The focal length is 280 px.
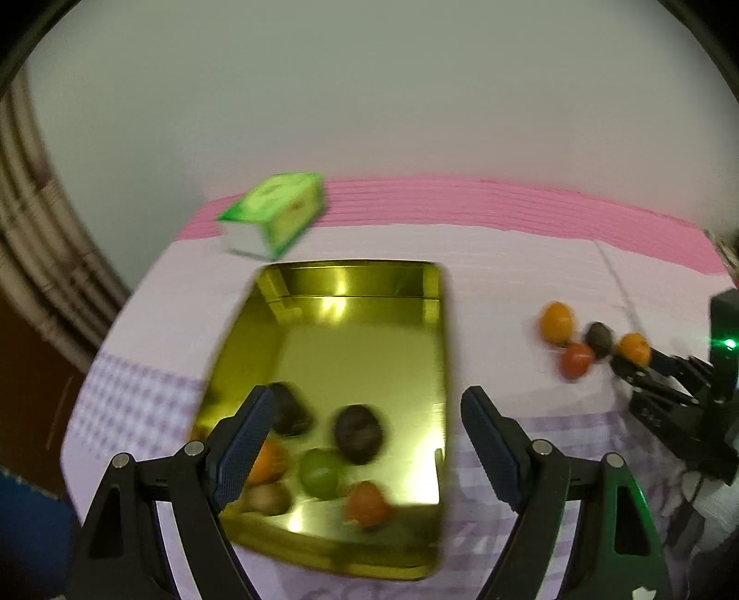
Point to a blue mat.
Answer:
(27,521)

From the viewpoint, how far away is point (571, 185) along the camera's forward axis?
0.381m

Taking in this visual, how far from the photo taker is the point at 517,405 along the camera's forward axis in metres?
0.197

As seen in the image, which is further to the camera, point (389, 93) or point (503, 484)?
point (389, 93)

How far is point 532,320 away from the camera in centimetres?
24.5

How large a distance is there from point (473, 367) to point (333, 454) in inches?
5.25

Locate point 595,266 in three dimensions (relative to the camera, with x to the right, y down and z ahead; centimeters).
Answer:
(29.2, -6.0, 27.5)

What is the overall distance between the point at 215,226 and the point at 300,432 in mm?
411

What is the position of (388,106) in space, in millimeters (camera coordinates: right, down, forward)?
(32, -323, 358)

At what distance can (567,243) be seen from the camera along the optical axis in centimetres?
30.8

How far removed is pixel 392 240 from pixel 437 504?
0.288 meters

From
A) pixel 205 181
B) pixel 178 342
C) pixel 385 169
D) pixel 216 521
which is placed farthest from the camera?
pixel 205 181

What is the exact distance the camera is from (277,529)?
15.5 cm

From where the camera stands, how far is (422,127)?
14.85 inches

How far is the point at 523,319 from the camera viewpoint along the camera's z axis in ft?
0.810

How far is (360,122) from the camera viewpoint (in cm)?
38.5

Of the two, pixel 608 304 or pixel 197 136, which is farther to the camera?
pixel 197 136

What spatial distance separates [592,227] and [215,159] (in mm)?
693
